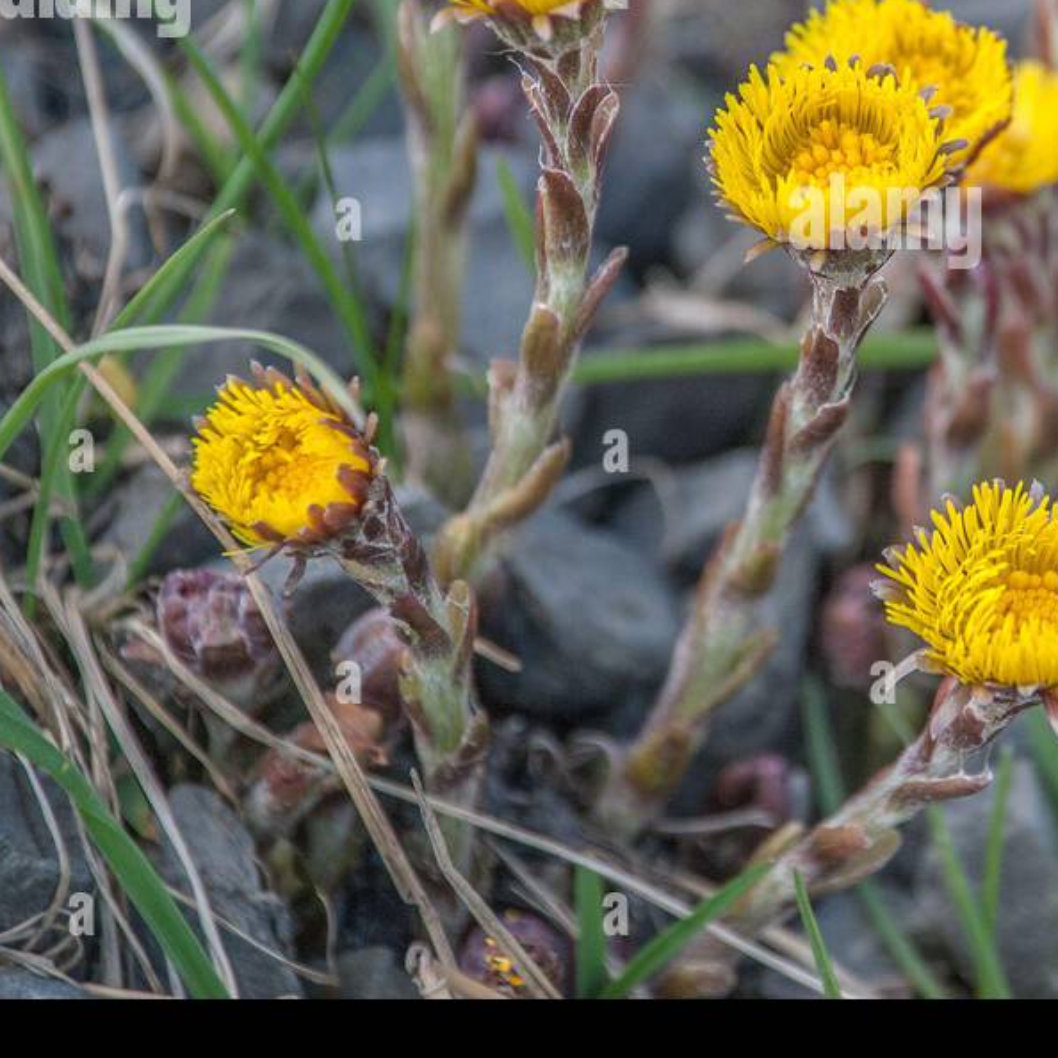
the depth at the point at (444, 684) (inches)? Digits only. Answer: 9.1
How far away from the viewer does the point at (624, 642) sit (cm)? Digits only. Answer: 26.8
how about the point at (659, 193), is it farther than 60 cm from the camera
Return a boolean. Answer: False
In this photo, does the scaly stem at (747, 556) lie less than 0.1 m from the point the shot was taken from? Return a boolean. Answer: False
